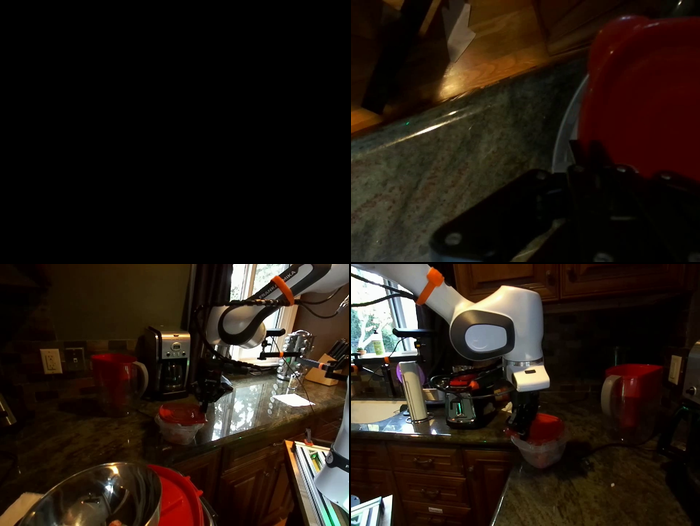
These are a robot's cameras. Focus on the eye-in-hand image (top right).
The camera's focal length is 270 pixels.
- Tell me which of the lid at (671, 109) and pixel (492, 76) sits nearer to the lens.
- The lid at (671, 109)
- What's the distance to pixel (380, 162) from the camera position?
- ~26.1 centimetres
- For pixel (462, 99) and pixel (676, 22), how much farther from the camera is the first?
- ~8.6 centimetres
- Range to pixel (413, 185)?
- ~26.9 centimetres
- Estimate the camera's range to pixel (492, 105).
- ~26.2 centimetres
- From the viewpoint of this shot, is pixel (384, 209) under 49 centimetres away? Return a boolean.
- True
